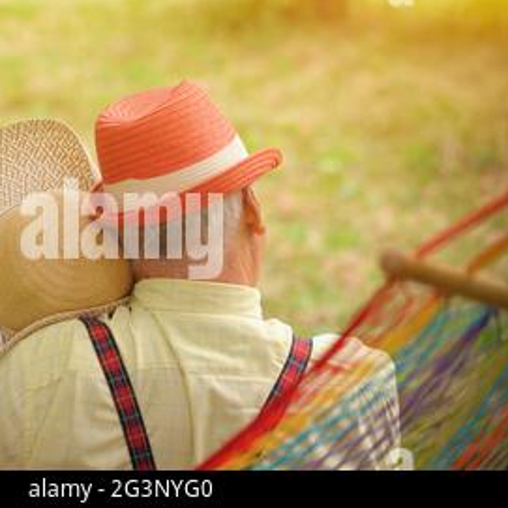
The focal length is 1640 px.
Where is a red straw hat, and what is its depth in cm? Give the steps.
Position in the image: (173, 147)
Edge pixels: (96, 145), (280, 152)
Apparent size = sqrt((280 - 96)^2 + (152 - 145)^2) = 184 px
Actual size: about 24.5 cm
Distance from the camera = focal length * actual size / apparent size = 1640 * 24.5 / 184 = 218.4 cm
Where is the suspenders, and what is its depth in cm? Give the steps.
Position in the image: (130, 396)
Edge pixels: (111, 392), (302, 373)
Apparent size = sqrt((302 - 111)^2 + (392 - 373)^2) = 192 px
Actual size: about 24.9 cm
Distance from the camera = focal length * actual size / apparent size = 1640 * 24.9 / 192 = 212.7 cm
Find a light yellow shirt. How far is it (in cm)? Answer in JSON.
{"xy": [72, 396], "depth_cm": 212.2}
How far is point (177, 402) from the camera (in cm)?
211.6
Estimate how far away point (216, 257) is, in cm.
218.3
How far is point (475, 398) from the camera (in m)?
2.080
